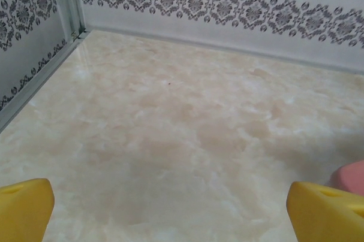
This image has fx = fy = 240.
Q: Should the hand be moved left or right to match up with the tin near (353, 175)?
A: Right
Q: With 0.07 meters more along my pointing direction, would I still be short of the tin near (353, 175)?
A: Yes
